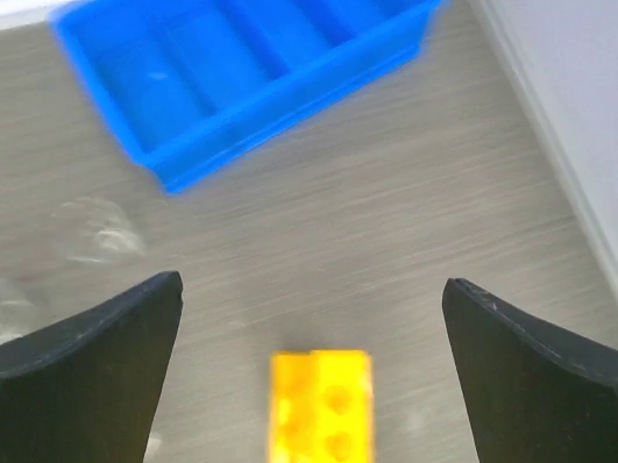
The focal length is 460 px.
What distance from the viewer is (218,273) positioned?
0.442 m

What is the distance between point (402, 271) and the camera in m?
0.447

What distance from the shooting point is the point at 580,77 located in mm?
470

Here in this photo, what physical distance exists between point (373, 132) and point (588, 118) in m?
0.227

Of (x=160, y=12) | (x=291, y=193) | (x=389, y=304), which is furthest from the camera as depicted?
(x=160, y=12)

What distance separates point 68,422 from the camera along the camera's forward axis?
85 millimetres

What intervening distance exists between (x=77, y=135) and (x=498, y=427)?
0.495 m

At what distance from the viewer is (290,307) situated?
1.425 feet

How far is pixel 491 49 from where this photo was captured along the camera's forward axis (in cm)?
52.7

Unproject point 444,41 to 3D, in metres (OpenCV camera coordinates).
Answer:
(0.158, -0.223, 0.529)

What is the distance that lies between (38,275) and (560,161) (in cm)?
54.6

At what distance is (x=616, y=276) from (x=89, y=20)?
1.970 feet

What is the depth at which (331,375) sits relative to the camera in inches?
13.03

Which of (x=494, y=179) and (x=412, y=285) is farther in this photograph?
(x=494, y=179)

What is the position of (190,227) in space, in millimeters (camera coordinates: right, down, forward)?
(-117, -4, 454)

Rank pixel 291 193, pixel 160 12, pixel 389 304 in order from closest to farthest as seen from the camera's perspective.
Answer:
1. pixel 389 304
2. pixel 291 193
3. pixel 160 12

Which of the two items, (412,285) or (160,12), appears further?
(160,12)

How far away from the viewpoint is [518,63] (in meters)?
0.521

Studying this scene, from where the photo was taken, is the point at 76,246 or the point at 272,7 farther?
the point at 272,7

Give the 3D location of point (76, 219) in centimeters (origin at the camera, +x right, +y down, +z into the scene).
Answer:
(-23.0, -1.2, 45.3)

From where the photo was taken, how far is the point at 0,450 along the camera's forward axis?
6.8cm

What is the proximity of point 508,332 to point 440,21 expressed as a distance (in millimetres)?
530

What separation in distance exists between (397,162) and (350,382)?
9.66 inches
